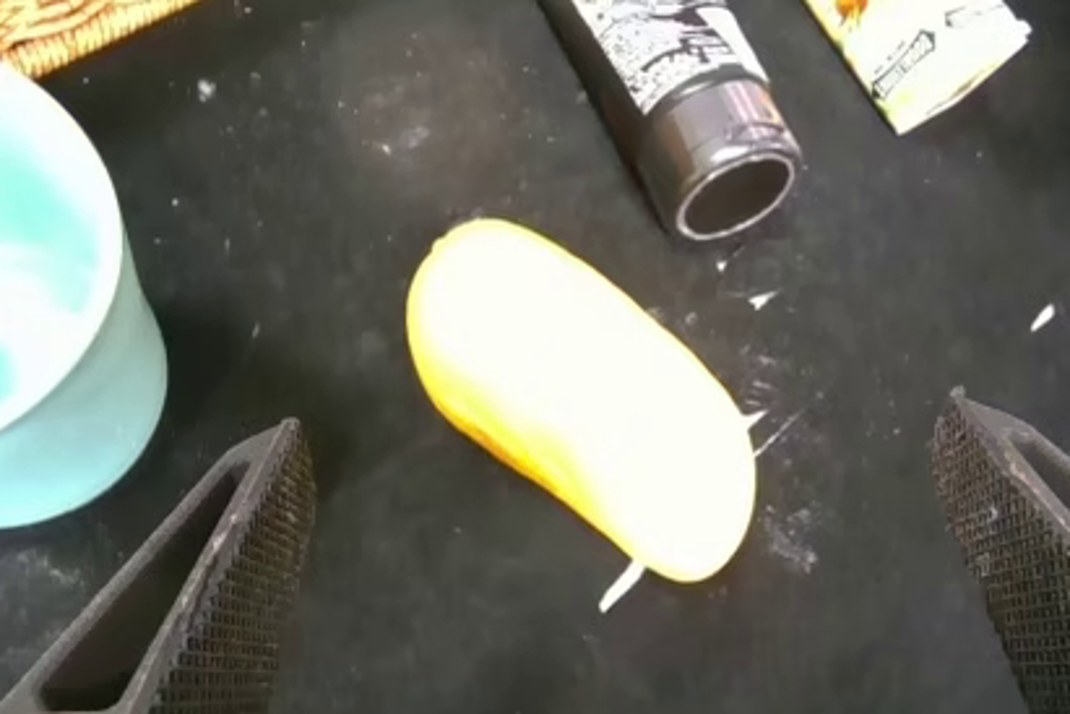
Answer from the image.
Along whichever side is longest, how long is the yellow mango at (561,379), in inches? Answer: Maybe 4.5 inches.
